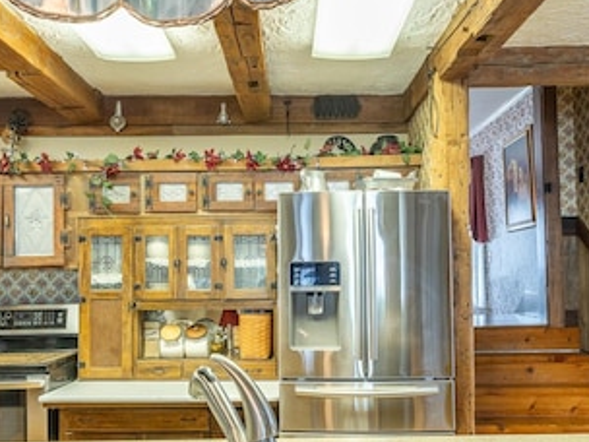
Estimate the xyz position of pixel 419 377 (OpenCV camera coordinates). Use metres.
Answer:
(0.60, 0.76, 3.00)

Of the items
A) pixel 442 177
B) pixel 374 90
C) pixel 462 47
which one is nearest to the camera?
pixel 462 47

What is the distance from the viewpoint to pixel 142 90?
385 centimetres

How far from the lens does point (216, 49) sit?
125 inches

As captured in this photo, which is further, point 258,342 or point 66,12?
point 258,342

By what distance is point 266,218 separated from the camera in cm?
352

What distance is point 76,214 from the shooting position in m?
3.59

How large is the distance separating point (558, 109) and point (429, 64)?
5.96 ft

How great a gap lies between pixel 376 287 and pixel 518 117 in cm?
311

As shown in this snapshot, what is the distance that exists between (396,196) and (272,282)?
2.87 feet

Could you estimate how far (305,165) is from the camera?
3.70m

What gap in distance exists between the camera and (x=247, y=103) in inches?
142

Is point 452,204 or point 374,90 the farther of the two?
point 374,90

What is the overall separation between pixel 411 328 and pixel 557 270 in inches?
73.2

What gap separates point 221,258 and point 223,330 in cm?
44

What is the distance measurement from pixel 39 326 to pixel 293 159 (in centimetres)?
181

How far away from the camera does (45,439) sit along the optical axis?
305 centimetres

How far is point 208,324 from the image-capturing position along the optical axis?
3.62 metres

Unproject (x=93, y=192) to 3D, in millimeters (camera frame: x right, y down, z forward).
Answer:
(-1192, -162, 3601)

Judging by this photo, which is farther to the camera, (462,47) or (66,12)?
(462,47)

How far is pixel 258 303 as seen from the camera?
11.4 ft

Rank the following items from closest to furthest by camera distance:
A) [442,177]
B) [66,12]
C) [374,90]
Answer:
[66,12] < [442,177] < [374,90]

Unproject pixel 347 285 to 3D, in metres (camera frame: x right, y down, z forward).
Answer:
(0.26, 0.32, 3.03)
